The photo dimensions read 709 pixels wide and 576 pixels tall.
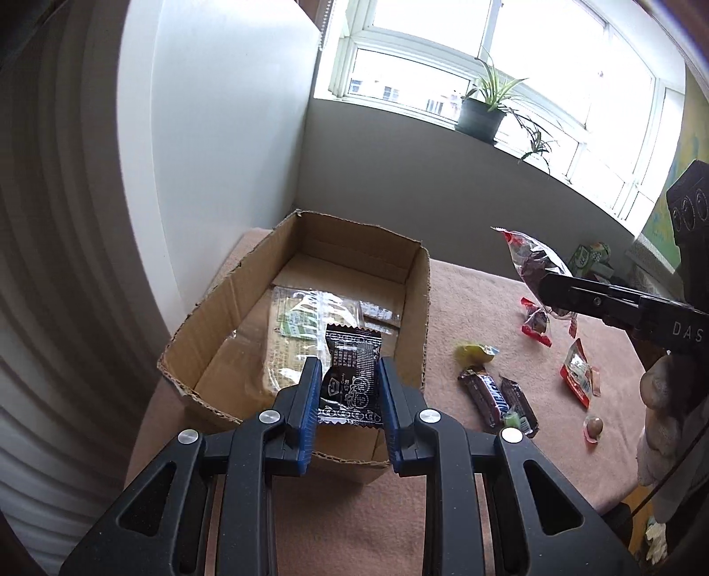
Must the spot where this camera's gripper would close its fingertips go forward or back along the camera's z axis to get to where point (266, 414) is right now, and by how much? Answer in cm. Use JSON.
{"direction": "back", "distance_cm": 5.2}

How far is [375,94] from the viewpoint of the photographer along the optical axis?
1.18 meters

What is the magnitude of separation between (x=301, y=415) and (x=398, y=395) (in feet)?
0.11

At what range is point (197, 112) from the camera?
174 mm

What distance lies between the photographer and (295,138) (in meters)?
0.59

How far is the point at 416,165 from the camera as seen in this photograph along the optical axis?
2.332ft

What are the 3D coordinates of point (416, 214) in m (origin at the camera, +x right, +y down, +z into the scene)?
(0.209, -0.249, 0.814)

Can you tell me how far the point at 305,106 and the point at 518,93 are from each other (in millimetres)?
1315

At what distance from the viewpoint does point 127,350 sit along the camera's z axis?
0.23 meters

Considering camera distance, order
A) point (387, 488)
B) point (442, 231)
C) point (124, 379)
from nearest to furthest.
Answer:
point (387, 488)
point (124, 379)
point (442, 231)

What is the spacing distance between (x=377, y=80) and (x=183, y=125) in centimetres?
141.7

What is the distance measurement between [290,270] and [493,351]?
254 mm

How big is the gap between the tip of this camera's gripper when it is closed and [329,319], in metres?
0.10

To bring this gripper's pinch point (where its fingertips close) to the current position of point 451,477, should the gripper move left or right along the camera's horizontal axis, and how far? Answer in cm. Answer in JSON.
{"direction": "right", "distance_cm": 2.5}

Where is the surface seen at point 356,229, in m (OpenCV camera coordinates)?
(0.008, -0.079, 0.327)

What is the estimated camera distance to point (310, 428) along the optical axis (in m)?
0.08

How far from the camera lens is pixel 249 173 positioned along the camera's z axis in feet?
1.19

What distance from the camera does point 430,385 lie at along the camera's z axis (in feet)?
0.80

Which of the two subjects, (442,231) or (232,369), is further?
(442,231)

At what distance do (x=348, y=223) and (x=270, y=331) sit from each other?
0.18 m

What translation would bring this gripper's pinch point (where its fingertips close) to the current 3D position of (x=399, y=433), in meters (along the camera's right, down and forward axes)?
(0.015, 0.006, -0.059)

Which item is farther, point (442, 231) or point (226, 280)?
point (442, 231)

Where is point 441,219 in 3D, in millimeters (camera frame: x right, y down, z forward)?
(294, -238, 818)

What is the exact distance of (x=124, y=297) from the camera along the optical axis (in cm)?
17.5

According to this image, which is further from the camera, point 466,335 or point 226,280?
point 466,335

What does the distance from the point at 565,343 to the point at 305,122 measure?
31.16 inches

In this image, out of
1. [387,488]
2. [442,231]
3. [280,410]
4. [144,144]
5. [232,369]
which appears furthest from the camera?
[442,231]
